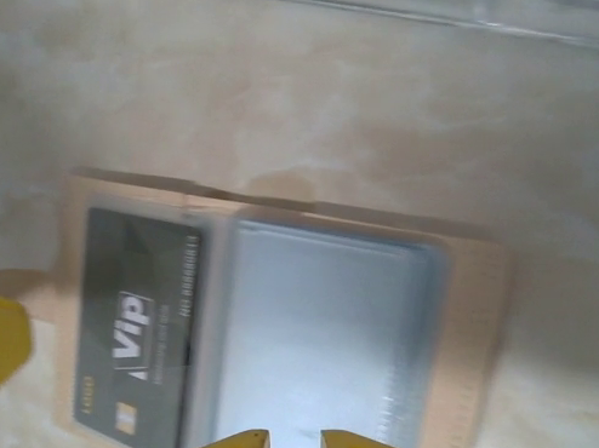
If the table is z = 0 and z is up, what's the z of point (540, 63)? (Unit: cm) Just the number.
0.0
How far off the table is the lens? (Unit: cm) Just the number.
13.5
